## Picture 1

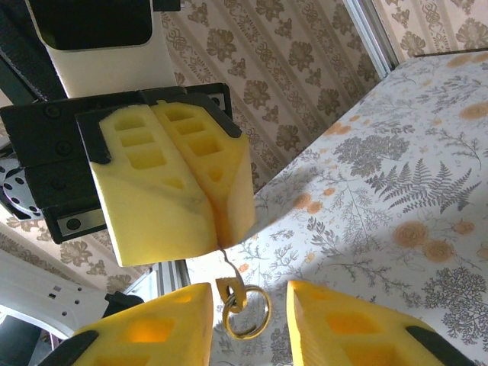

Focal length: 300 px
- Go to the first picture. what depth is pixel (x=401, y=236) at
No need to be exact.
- Approximately 38 centimeters
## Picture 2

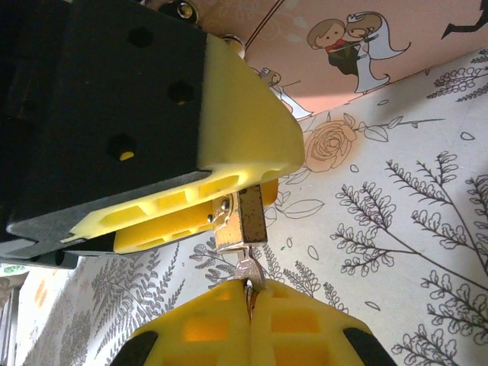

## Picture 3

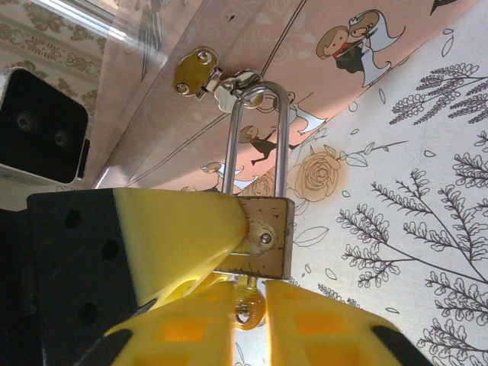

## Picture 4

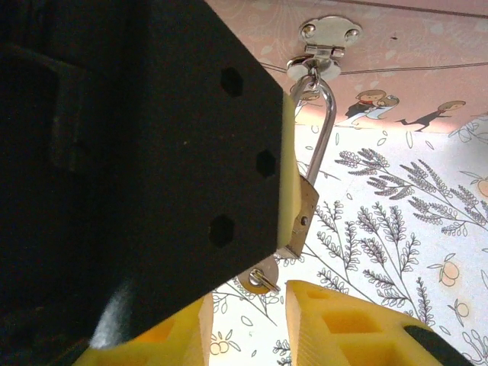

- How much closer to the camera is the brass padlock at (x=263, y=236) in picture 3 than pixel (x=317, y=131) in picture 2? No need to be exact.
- 4 centimeters
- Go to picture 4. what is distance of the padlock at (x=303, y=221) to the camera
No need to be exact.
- Approximately 10 centimeters
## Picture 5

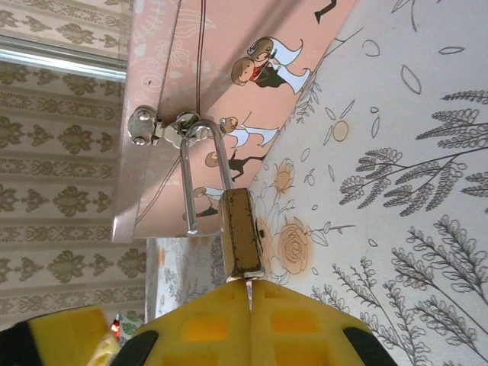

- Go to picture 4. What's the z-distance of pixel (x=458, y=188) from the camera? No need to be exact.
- Approximately 18 centimeters
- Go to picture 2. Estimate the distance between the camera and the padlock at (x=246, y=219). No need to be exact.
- Approximately 8 centimeters
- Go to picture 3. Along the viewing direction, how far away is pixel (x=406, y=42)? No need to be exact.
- Approximately 12 centimeters
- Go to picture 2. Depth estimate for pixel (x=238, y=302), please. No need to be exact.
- Approximately 8 centimeters
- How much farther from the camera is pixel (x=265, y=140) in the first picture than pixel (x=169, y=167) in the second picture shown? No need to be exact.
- 69 centimeters
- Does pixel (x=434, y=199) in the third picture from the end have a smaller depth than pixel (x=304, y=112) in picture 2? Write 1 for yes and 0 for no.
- 1
